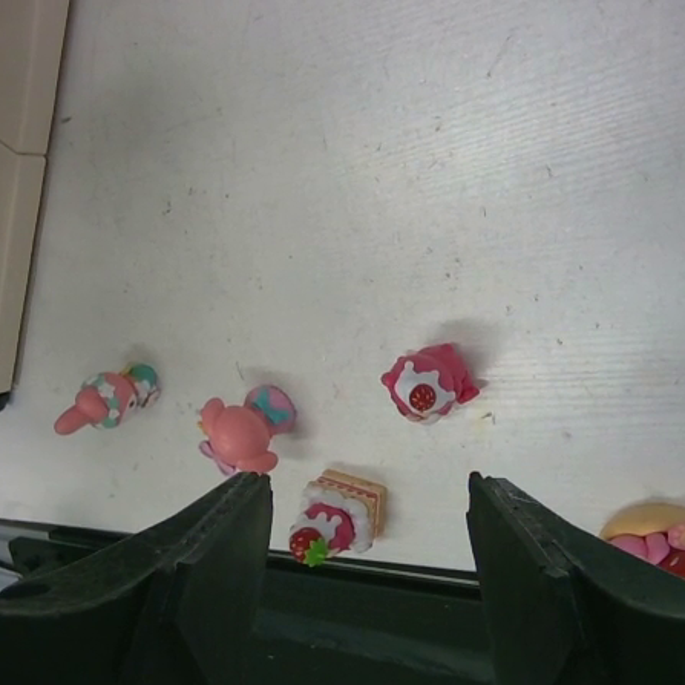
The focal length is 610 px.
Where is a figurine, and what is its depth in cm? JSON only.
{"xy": [239, 432], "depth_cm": 38.1}
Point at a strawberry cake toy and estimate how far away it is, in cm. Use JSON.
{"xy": [429, 382], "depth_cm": 30.5}
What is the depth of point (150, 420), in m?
0.486
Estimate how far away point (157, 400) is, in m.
0.476
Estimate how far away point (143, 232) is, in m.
0.435
